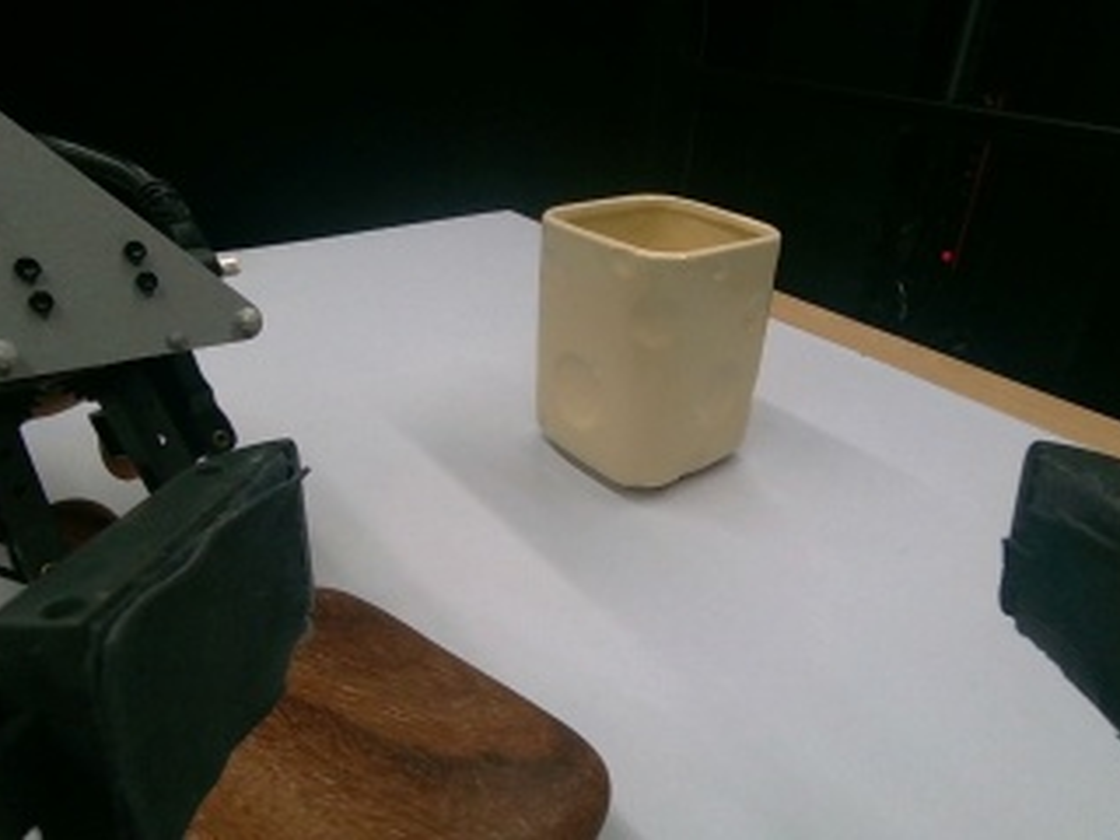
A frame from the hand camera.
distance camera the cream square cup near (x=656, y=260)
A rough figure will do. Tell me briefly.
Answer: 0.28 meters or so.
How much jaw opening does the cream square cup near (x=656, y=260) require? A rough figure will do. Answer in a sentence.
Answer: It measures about 0.10 meters.
